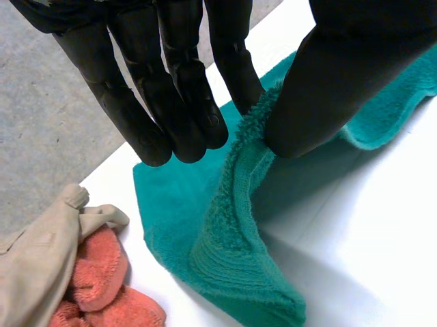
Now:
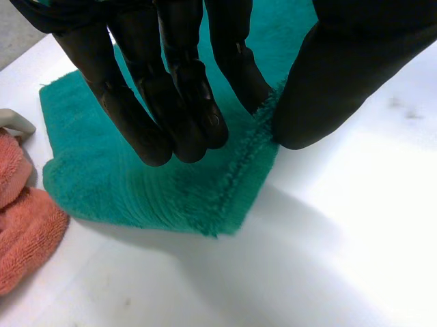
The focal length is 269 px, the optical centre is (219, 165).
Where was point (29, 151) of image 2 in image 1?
[124, 245]
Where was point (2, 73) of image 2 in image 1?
[102, 166]
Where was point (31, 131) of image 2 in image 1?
[126, 223]
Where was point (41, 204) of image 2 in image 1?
[136, 307]
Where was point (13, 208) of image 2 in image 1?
[110, 309]
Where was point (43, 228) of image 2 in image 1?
out of view
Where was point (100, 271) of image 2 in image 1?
out of view
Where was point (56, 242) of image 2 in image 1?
out of view
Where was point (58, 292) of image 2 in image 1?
out of view
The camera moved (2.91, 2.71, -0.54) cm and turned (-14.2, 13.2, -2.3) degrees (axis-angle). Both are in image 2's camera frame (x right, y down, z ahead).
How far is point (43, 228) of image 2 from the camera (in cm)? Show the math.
In image 1: out of view, so can't triangulate
Estimated depth ≈ 20.9 cm
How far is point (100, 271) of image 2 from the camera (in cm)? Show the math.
In image 1: out of view, so can't triangulate
Estimated depth ≈ 19.5 cm
